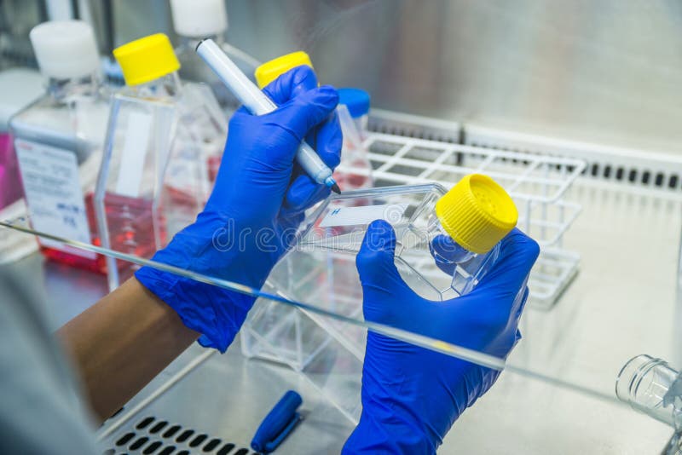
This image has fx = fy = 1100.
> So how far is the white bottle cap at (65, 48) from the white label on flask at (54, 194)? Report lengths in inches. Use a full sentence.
The segment joining the white bottle cap at (65, 48) and the white label on flask at (54, 194) has a length of 4.3 in.
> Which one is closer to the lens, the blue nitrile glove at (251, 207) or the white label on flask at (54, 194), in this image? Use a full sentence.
Weighing the blue nitrile glove at (251, 207) against the white label on flask at (54, 194) for camera distance, the nearer is the blue nitrile glove.
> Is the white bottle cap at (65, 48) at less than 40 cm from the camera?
no
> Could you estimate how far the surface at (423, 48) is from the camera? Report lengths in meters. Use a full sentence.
The distance from the camera to the surface at (423, 48) is 0.869 m.
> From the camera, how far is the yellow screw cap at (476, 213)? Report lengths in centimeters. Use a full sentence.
From the lens, the yellow screw cap at (476, 213) is about 55.4 cm away.
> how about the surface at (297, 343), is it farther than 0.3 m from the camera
yes
